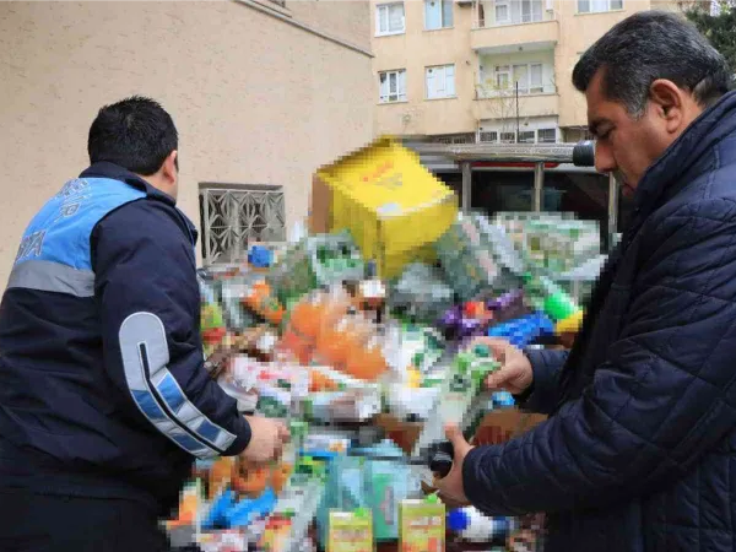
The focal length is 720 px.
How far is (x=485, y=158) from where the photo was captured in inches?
282

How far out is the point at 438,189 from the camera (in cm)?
237

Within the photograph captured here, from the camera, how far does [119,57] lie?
504 cm

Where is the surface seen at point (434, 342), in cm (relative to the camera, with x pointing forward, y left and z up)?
(228, -21, -21)

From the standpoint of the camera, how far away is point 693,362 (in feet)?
3.60

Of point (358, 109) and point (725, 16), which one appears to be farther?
point (725, 16)

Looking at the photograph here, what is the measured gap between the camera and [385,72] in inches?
1156

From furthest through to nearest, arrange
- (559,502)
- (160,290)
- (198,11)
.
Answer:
(198,11)
(160,290)
(559,502)

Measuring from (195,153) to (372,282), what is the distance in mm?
3780

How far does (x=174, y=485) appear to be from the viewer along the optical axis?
2.01 metres

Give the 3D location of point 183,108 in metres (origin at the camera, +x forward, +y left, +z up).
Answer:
(5.65, 1.42, 1.29)

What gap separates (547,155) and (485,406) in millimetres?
5519

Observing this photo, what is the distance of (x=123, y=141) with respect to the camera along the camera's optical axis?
209 cm

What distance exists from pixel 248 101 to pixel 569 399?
17.9 ft

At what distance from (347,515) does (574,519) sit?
0.68 m

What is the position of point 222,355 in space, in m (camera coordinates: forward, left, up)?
(2.33, 0.46, -0.25)

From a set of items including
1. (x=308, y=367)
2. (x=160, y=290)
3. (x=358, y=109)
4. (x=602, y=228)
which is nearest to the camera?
(x=160, y=290)

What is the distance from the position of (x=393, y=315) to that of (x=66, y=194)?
1.03 meters

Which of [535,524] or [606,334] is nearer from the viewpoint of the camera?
[606,334]

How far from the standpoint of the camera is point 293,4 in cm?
699

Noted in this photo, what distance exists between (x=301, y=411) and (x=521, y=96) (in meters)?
27.9

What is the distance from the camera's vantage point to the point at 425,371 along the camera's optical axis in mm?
2097

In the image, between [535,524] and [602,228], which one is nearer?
[535,524]
